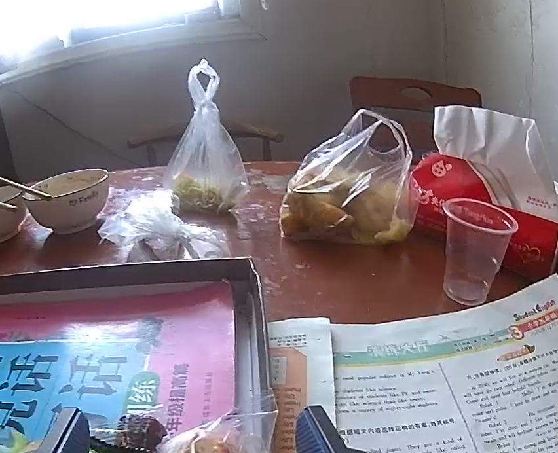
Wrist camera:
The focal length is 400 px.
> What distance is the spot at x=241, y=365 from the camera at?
Depth: 22.8 cm.
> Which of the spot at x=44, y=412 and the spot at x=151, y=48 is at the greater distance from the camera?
I think the spot at x=151, y=48.
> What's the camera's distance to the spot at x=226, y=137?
About 46.7 cm.
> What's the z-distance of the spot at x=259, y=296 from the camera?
The depth is 25.1 cm.
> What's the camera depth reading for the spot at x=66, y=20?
113.1 cm or so.
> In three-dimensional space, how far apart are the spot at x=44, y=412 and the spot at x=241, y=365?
12.4 cm or so.
